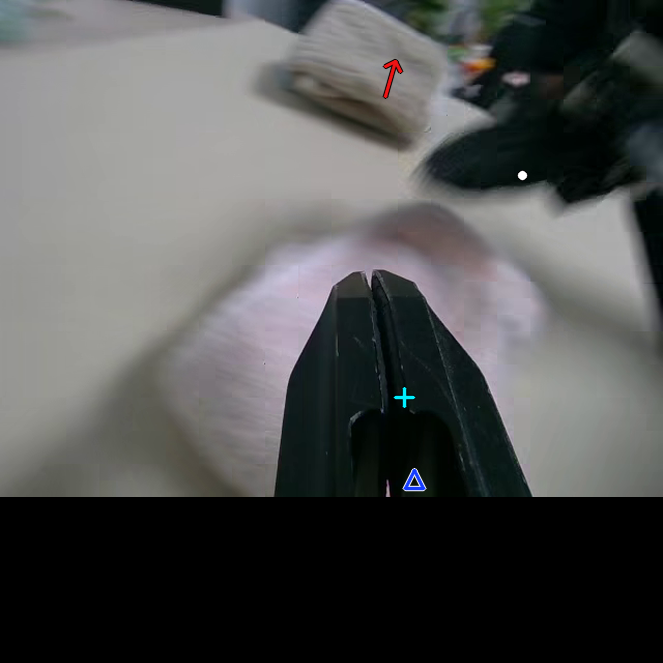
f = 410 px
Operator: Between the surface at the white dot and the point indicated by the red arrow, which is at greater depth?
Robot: The point indicated by the red arrow
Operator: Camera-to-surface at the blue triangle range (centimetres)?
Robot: 6.0 cm
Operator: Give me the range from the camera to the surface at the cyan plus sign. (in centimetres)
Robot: 5.9 cm
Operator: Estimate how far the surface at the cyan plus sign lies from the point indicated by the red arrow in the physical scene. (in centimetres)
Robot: 44.0 cm
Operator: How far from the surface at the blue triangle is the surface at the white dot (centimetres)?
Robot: 14.8 cm
